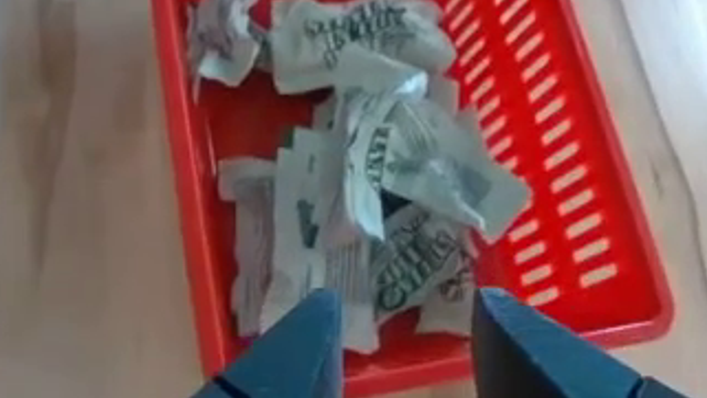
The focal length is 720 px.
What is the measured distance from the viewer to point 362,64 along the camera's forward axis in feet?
0.642

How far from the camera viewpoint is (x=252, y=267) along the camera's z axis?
20.0 centimetres

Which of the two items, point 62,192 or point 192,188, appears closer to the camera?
point 192,188

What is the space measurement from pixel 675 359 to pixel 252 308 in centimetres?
13.9

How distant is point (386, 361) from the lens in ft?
0.640

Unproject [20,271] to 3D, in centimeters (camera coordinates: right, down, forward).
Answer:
(-9.1, 2.0, 19.5)

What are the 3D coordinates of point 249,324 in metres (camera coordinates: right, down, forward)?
(-0.028, 0.034, 0.196)

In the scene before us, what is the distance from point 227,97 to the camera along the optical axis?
0.740 feet

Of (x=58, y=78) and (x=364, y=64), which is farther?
(x=58, y=78)

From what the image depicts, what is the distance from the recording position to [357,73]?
196 millimetres

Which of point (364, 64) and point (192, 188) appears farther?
point (364, 64)

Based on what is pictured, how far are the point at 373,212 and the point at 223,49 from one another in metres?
0.064

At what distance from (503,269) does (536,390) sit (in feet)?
0.490

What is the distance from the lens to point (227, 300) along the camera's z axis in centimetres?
20.0

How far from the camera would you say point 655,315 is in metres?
0.171

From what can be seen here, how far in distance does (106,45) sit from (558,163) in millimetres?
142

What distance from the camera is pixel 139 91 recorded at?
0.729 ft

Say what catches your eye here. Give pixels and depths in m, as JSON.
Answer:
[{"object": "basket", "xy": [580, 122], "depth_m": 0.196}]
